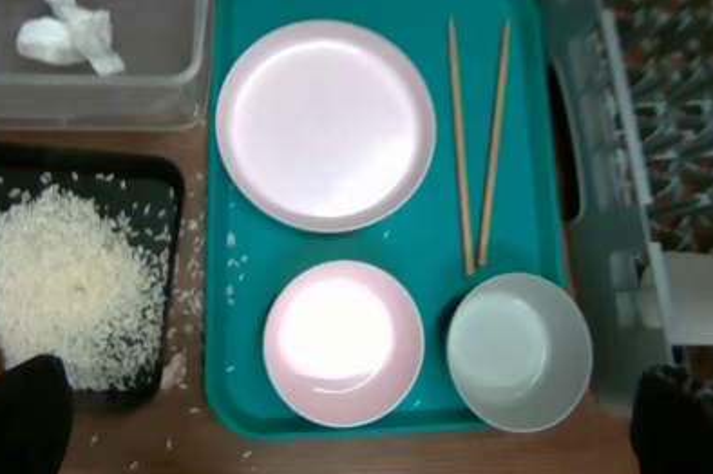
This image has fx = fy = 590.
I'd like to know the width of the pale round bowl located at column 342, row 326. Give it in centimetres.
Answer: Approx. 11.9 centimetres
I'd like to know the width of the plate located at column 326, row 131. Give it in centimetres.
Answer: Approx. 18.5 centimetres
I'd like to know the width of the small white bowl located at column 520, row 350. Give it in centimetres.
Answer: Approx. 11.3 centimetres
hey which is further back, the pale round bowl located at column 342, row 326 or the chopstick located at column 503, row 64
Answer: The chopstick
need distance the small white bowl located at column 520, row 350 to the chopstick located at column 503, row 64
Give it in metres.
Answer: Approx. 0.260 metres
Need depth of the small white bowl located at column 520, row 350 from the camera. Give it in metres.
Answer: Approx. 0.501 metres
